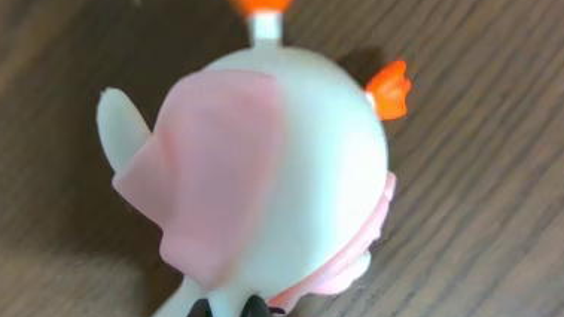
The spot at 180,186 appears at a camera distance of 103 millimeters.
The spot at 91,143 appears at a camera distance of 143 millimeters.
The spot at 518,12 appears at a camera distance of 150 millimeters.
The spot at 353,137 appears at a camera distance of 112 millimeters.
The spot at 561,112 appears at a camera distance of 150 millimeters.
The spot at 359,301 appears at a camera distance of 146 millimeters.
